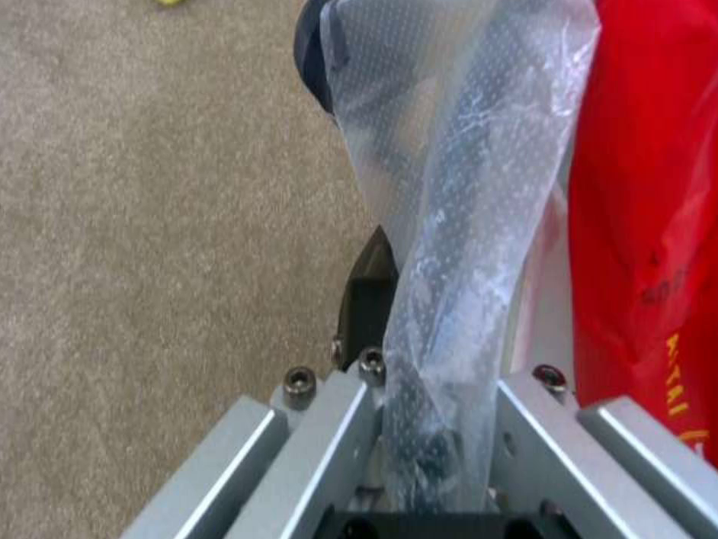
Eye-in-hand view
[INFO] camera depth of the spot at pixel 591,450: 2.8 inches.
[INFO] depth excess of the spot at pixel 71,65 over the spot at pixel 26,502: 5.0 inches.
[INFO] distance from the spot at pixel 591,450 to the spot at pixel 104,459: 14.3 inches.
